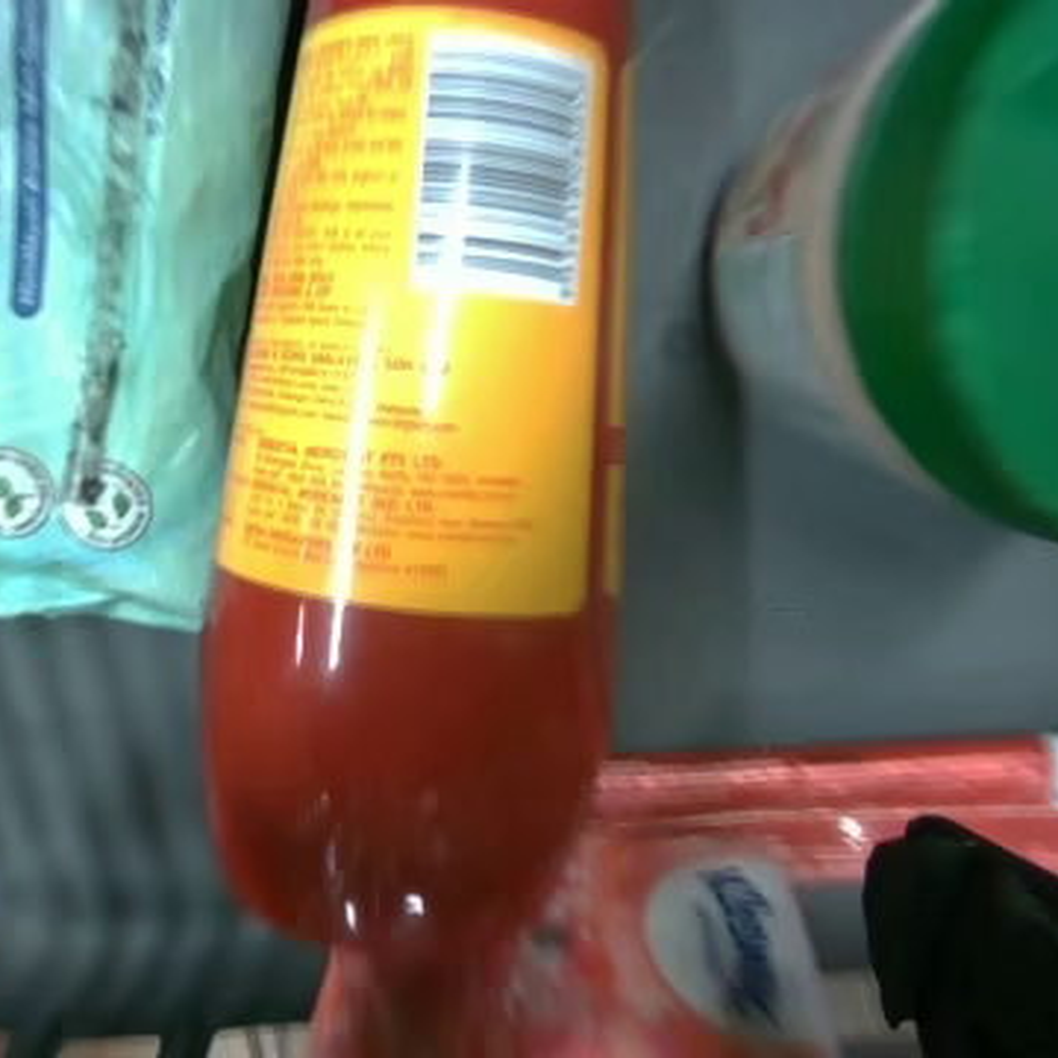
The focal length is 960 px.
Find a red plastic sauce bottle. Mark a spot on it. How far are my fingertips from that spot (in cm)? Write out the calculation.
Where the fingertips would meet: pixel (431, 868), depth ≈ 9.5 cm
Red plastic sauce bottle: pixel (409, 645), depth ≈ 11.3 cm
Forward = object depth − fingertip depth = 11.3 − 9.5 = 1.8 cm
Right of the fingertips ≈ -0.3 cm
Down from the fingertips ≈ -2.0 cm
Straight-line distance = √(forward² + right² + down²) = √(1.8² + (-0.3)² + (-2.0)²) = 2.7 cm
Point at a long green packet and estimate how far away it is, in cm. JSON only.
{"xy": [22, 136], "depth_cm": 13.4}
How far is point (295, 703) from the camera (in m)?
0.116
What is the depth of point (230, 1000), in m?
0.188
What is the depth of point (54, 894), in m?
0.197
